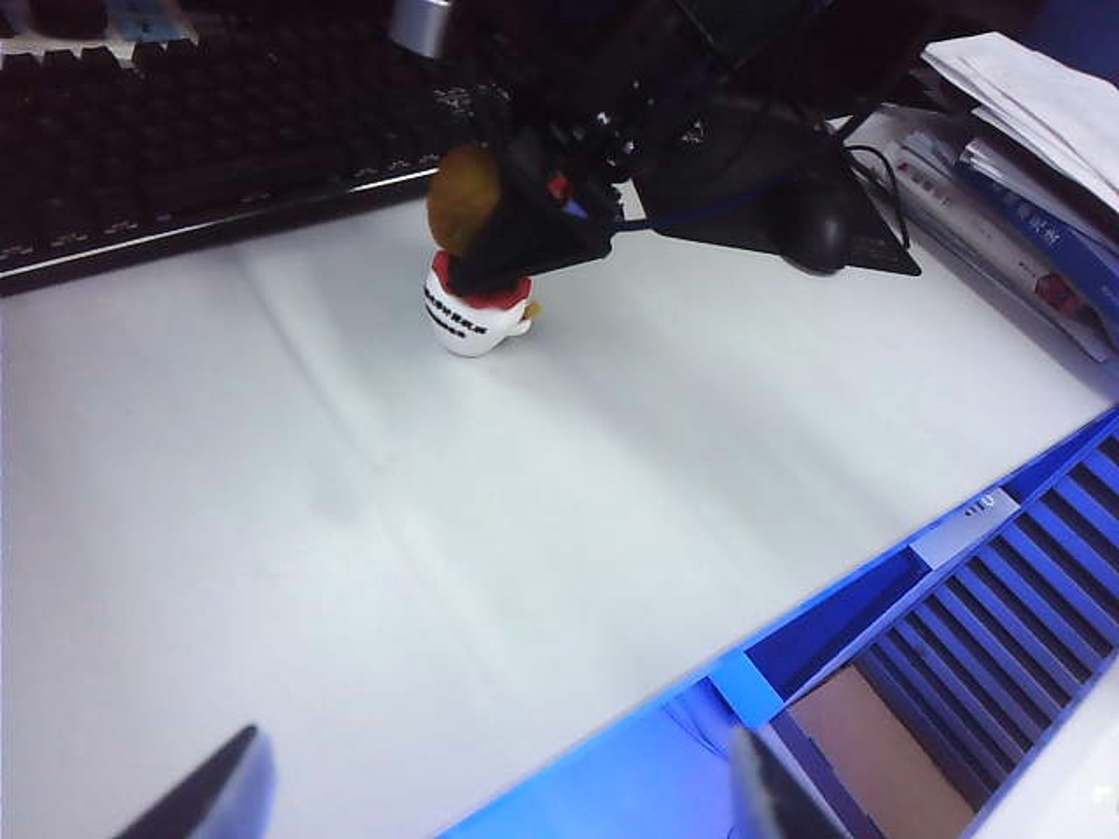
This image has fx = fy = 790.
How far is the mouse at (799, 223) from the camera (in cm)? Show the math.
True span ≈ 6.6 cm
Endpoints: (765, 222), (852, 227)
Span in pixels = √((852 − 765)² + (227 − 222)²) = 87 px
Depth = focal length × true span / span in pixels = 790 × 6.6 / 87 = 59.9 cm
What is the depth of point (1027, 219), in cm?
66.5
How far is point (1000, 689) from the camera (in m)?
1.10
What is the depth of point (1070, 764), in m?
0.37
